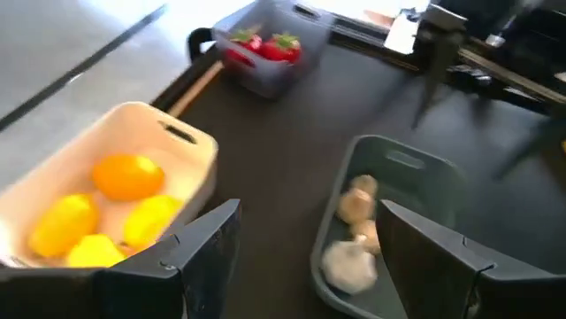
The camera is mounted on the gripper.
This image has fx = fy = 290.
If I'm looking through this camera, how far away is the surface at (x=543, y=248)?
The z-distance from the camera to the surface at (x=543, y=248) is 0.376 meters.
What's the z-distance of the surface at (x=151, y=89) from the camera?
The distance between the lens and the surface at (x=151, y=89) is 1.418 meters.
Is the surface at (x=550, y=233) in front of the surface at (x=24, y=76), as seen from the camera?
yes
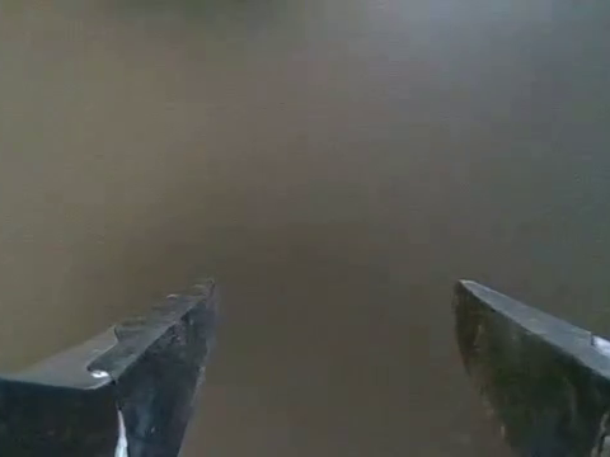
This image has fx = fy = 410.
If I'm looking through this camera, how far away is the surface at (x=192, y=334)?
The z-distance from the camera to the surface at (x=192, y=334) is 0.092 meters.
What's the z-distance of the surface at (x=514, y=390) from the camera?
The distance between the lens and the surface at (x=514, y=390) is 0.079 meters.
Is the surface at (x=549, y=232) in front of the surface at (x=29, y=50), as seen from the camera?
no
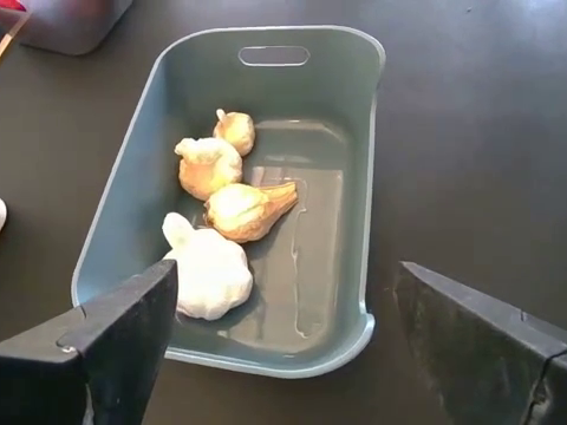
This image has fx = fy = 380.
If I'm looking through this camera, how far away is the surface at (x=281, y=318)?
The z-distance from the camera to the surface at (x=281, y=318) is 0.239 meters.
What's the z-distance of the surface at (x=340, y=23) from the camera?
The distance between the lens and the surface at (x=340, y=23) is 0.358 meters.
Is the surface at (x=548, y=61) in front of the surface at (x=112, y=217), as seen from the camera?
no
